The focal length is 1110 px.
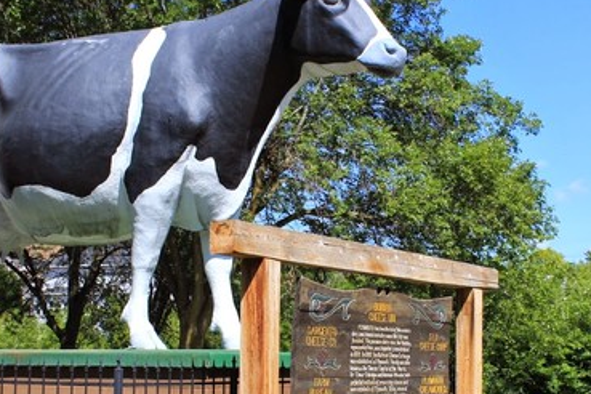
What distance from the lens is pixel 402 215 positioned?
19384 mm

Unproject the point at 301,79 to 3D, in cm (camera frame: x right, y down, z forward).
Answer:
(6, -98, 935)

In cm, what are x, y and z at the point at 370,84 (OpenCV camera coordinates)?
(148, -221, 2192)

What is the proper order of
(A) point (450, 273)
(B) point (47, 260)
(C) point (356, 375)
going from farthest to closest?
(B) point (47, 260) → (A) point (450, 273) → (C) point (356, 375)

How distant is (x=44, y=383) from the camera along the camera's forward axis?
29.1 feet

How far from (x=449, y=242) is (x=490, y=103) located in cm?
469

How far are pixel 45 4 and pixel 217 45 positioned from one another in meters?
12.1

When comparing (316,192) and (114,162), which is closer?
(114,162)

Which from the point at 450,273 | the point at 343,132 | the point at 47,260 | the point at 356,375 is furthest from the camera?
the point at 47,260

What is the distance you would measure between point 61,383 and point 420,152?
1219cm

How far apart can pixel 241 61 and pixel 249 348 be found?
258cm

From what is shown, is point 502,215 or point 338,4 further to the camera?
point 502,215

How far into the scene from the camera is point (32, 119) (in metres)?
9.47

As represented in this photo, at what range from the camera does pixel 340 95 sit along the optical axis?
20.4 metres

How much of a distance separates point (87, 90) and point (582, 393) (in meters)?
25.8

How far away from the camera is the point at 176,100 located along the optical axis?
9.01 metres

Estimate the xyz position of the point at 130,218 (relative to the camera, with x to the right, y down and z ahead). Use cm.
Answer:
(-136, 18, 929)

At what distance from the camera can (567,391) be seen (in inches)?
1280

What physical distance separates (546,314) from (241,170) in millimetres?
24040

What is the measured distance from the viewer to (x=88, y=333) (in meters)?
32.1

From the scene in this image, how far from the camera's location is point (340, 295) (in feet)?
28.2

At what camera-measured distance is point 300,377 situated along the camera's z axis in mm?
8109

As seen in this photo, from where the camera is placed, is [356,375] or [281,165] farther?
[281,165]
